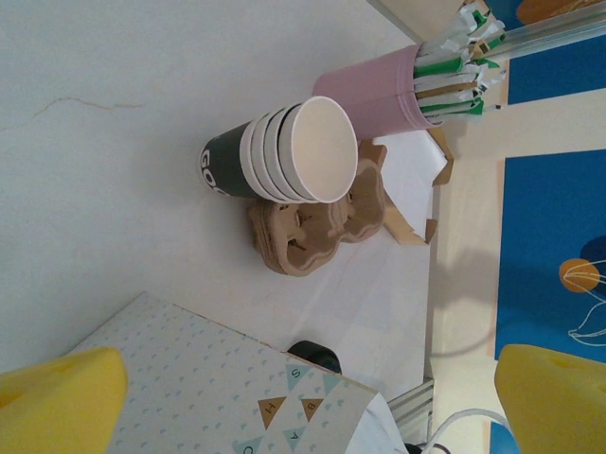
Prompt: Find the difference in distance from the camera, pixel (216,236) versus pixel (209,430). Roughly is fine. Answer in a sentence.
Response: The gap is 0.22 m.

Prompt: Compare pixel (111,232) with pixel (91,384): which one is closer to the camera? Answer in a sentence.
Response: That would be pixel (91,384).

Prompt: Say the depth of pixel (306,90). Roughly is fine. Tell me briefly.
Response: About 0.52 m from the camera.

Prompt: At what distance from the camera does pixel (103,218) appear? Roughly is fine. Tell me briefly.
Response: 0.33 m or so.

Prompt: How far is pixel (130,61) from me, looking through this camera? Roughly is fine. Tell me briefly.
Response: Around 0.35 m.

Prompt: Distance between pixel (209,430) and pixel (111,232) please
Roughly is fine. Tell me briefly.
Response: Looks like 0.22 m.

